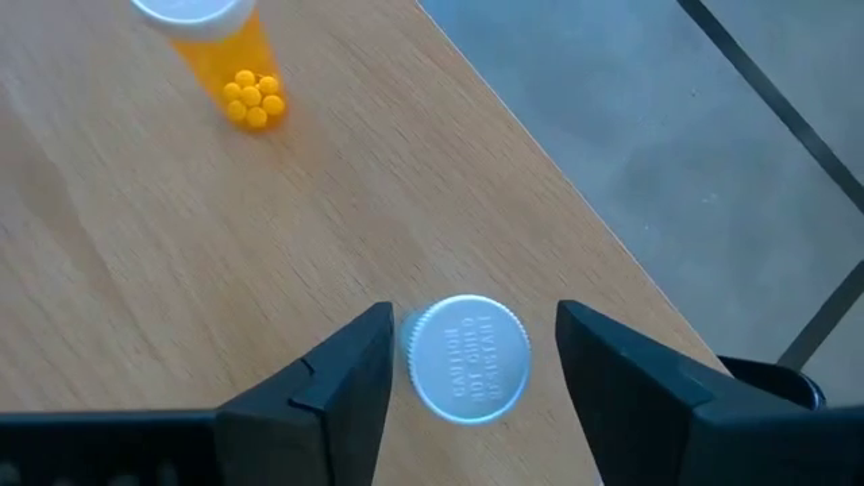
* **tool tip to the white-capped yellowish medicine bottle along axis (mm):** 8
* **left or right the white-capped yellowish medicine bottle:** left
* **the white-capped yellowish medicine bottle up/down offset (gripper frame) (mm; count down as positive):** -66
